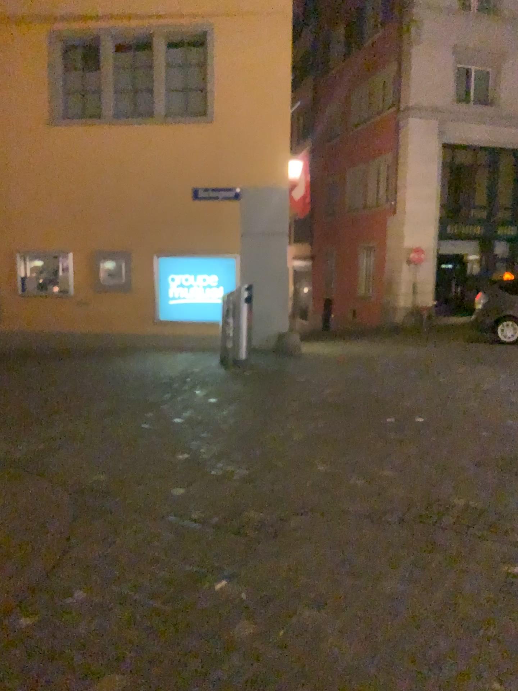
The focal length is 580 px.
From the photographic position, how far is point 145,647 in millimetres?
2275

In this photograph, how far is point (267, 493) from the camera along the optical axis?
150 inches

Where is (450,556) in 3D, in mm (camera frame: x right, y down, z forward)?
(979, 1108, 2949)

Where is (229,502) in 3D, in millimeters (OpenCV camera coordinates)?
(-181, 1040, 3678)

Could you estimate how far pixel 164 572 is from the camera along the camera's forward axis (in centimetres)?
284

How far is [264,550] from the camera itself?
120 inches

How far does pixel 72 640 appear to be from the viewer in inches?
92.2

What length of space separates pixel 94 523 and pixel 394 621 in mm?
1800

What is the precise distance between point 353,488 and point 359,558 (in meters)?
0.96

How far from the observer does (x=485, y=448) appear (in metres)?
4.65

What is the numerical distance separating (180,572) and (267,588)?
1.46ft

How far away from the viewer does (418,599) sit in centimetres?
257

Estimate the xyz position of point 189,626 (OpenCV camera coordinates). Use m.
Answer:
(-0.29, 1.19, 2.40)

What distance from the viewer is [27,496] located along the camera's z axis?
3783mm

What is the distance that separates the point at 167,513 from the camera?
3.51 metres
